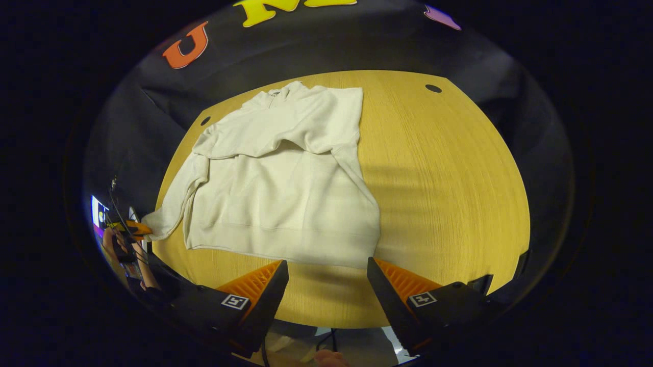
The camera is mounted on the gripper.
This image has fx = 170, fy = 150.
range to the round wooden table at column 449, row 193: 21.5cm
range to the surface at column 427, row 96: 32.3cm
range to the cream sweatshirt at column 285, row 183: 27.0cm
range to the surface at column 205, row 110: 57.1cm
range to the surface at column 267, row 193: 25.9cm
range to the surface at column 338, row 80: 42.2cm
